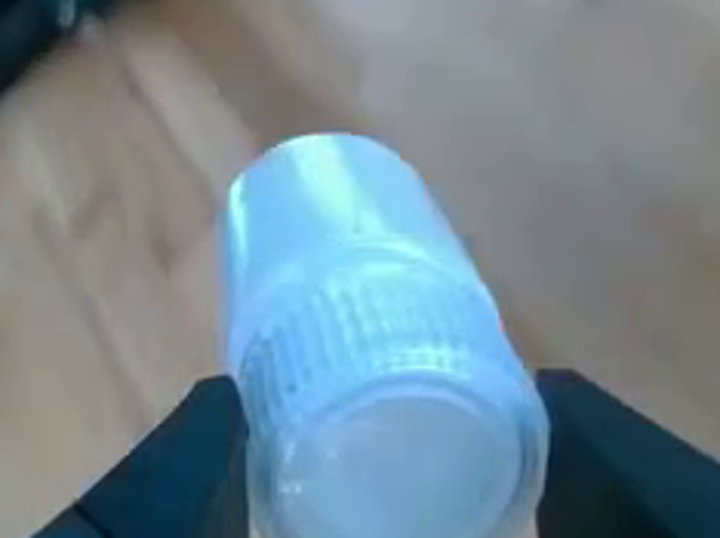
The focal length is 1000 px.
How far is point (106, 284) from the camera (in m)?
0.52
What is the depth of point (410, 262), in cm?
11.3
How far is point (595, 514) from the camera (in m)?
0.08
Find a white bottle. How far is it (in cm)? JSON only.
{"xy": [383, 379], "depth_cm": 9.6}
